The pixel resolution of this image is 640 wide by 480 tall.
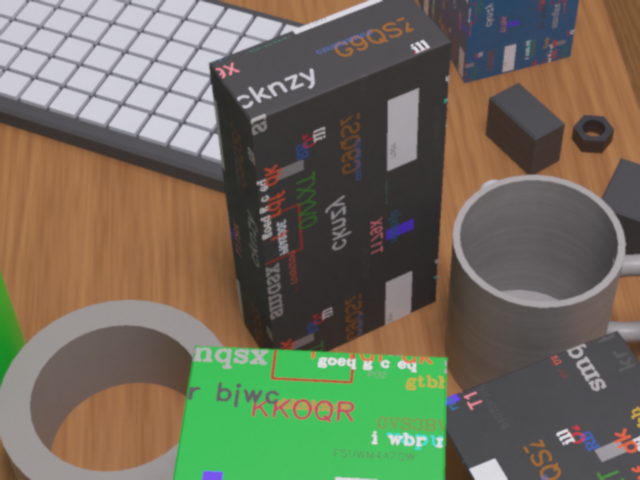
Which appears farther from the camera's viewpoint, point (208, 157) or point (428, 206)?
point (208, 157)

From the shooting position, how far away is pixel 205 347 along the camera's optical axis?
46.4 cm

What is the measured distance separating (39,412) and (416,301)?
19.1 centimetres

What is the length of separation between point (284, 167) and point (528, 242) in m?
0.156

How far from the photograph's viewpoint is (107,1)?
80.9 cm

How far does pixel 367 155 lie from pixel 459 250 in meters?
0.061

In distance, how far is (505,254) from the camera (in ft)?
2.151

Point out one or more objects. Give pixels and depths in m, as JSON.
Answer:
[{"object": "block", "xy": [524, 129], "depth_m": 0.713}]

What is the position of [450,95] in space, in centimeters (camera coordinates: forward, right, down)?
(77.4, 7.5, -8.3)

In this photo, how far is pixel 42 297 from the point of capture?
0.691m

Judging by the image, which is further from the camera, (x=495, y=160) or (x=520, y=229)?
(x=495, y=160)

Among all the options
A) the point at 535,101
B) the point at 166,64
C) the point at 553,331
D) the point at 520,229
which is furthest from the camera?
the point at 166,64

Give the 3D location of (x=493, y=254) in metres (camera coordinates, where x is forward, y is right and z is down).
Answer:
(0.653, 0.084, 0.007)

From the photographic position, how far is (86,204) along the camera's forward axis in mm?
730

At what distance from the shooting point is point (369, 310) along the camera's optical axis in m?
0.655

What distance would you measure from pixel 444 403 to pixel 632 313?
25.4 cm

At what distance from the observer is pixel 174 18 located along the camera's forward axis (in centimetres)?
79.7

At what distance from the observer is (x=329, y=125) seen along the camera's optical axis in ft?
1.783
